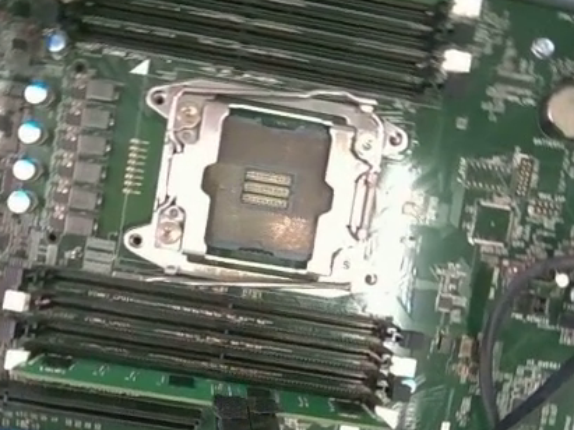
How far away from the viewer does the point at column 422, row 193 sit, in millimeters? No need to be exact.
228
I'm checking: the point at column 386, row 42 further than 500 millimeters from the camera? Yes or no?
No.
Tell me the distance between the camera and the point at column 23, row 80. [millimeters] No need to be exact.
205
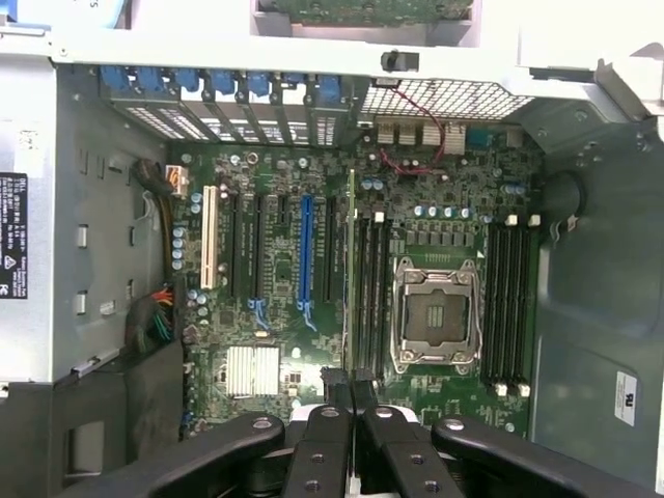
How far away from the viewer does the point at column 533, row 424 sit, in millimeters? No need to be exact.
359
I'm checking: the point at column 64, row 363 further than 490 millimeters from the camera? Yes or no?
No.
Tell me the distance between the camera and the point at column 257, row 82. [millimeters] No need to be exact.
230
